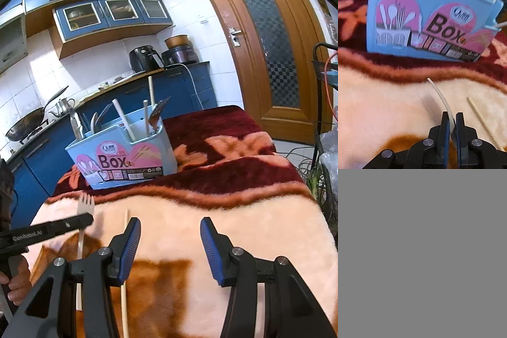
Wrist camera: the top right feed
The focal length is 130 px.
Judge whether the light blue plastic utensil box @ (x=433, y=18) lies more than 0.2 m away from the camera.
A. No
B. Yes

A.

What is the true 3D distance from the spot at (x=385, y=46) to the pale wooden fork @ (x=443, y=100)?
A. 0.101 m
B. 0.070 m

A.

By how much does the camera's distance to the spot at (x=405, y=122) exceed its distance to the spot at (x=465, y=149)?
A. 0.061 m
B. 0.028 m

A.

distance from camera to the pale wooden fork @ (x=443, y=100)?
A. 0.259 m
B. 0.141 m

B.

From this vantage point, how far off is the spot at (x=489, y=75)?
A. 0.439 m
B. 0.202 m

B.

